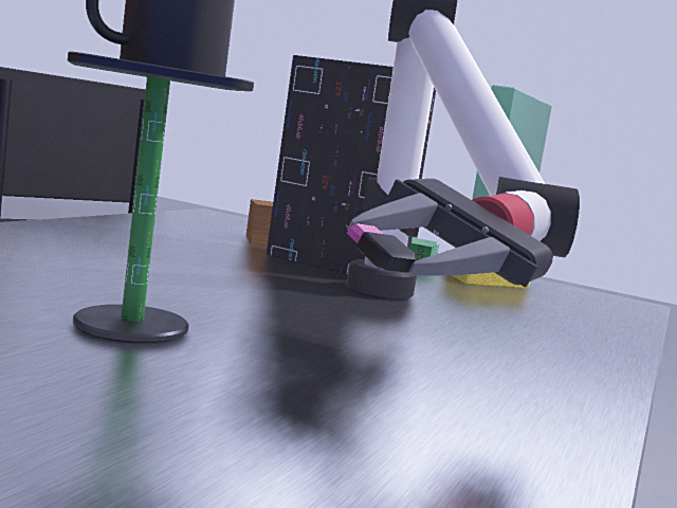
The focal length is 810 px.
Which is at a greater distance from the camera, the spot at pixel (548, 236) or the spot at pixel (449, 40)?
The spot at pixel (449, 40)

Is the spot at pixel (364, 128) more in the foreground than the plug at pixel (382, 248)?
Nope

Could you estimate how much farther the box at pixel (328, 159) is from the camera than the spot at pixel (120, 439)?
About 63.7 centimeters

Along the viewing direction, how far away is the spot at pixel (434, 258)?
About 51.6 centimeters

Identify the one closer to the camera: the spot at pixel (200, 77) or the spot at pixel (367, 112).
The spot at pixel (200, 77)

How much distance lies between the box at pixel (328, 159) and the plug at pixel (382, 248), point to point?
About 65.9 centimeters

